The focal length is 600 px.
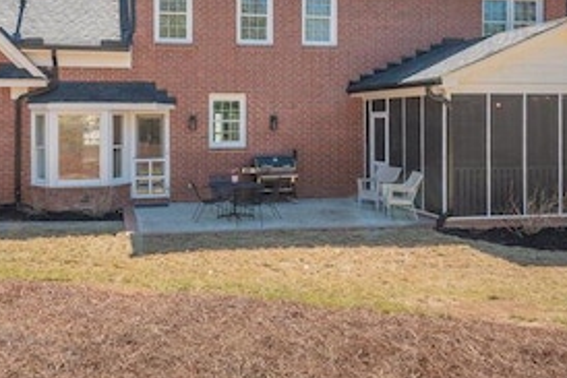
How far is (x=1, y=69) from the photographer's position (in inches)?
493

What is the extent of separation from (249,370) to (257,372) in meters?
0.06

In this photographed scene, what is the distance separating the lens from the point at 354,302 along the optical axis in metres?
7.25

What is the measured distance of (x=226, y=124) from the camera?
15.5 metres

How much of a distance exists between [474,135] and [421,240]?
272 cm

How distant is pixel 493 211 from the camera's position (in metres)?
13.2

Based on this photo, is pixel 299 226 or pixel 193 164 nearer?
pixel 299 226

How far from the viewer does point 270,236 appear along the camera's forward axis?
37.2 ft

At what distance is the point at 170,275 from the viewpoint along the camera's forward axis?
828cm

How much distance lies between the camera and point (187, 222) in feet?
40.4

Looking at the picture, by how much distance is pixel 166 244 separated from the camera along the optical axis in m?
10.4

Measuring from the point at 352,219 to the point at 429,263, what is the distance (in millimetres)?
3172

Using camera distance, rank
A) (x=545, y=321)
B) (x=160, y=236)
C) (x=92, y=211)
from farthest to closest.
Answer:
1. (x=92, y=211)
2. (x=160, y=236)
3. (x=545, y=321)

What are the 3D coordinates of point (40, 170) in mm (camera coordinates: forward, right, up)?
(13048, -5557, 403)

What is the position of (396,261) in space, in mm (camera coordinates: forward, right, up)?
(10003, 1631, -1055)

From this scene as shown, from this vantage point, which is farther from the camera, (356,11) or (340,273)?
(356,11)

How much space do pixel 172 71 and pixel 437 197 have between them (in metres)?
6.73

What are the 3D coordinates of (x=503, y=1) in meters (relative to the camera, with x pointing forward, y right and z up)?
(17.67, 5.94, 5.30)

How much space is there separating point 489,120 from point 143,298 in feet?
29.2

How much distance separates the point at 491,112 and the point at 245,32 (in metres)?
6.08

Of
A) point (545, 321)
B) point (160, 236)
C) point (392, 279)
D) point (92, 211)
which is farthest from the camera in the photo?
point (92, 211)

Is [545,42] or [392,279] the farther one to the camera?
[545,42]

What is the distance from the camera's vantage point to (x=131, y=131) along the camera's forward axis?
13.8m
